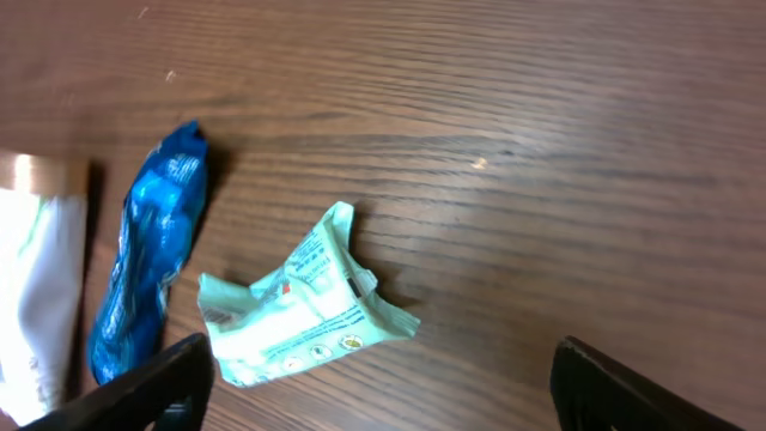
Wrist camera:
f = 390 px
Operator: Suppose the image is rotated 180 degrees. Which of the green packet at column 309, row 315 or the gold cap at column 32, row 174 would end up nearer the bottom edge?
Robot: the gold cap
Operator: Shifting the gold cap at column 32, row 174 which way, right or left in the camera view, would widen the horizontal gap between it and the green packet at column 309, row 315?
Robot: left
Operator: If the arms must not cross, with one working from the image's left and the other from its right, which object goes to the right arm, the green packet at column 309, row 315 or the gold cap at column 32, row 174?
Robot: the green packet
